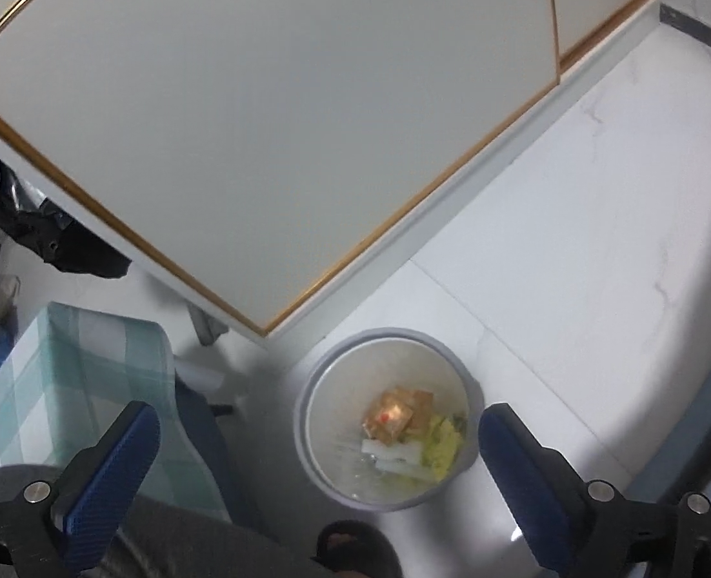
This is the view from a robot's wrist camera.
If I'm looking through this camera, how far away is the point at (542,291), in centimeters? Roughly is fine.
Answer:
66cm
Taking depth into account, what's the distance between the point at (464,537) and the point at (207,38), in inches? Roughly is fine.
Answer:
29in
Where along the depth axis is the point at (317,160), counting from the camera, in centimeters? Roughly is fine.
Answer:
48cm
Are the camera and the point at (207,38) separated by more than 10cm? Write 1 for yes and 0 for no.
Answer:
1
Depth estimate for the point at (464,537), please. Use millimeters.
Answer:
523mm
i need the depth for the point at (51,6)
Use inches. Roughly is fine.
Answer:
7in
